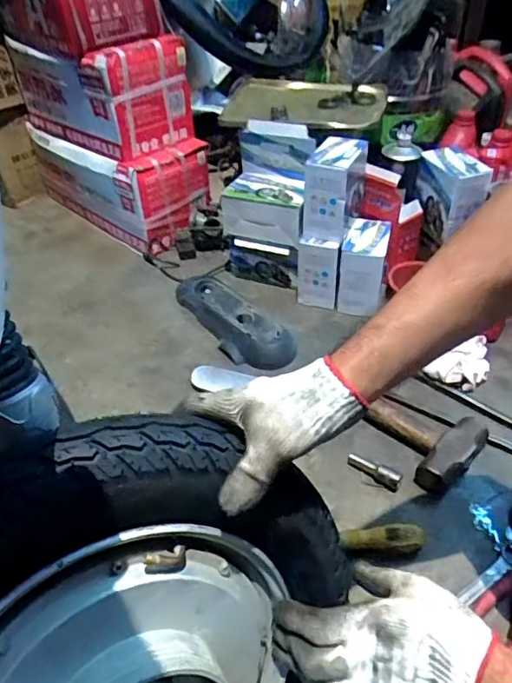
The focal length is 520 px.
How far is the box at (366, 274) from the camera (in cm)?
99.8
